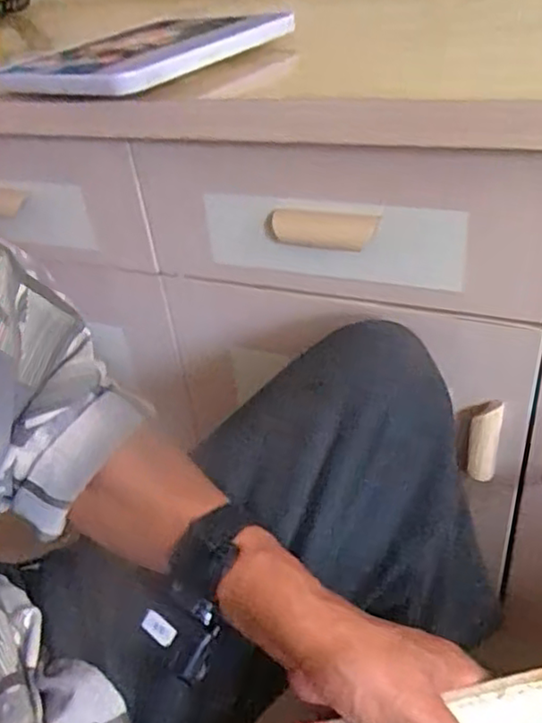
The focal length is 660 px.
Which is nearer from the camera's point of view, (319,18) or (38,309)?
(38,309)

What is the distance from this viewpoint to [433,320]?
59.3 centimetres

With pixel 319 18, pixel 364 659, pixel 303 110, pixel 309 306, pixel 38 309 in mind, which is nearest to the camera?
pixel 364 659

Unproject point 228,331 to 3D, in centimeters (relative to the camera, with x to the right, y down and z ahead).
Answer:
(-4.6, -3.2, 70.7)

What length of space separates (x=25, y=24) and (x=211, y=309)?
2.485ft

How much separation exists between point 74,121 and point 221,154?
155mm

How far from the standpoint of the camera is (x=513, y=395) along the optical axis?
610 mm

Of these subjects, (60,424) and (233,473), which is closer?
(60,424)

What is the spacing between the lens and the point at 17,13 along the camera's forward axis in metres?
1.121

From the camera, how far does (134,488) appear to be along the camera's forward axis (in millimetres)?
417

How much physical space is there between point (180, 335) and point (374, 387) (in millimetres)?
302

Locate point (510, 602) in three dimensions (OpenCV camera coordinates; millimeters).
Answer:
(256, 258, 705)

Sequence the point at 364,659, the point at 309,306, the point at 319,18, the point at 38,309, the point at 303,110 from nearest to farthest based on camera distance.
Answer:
the point at 364,659, the point at 38,309, the point at 303,110, the point at 309,306, the point at 319,18

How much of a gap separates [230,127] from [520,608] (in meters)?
0.566

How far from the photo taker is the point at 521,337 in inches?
22.27

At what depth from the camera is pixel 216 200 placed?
0.609m

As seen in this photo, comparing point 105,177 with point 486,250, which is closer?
point 486,250

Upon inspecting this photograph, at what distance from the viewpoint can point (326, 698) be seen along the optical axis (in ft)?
1.211

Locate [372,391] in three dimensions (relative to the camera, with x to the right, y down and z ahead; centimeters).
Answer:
(7.7, 2.3, 50.0)

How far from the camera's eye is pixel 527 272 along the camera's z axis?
528 millimetres

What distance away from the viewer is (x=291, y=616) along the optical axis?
37.6cm

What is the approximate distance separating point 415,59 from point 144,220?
0.558 meters

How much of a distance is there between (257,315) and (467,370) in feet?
0.707
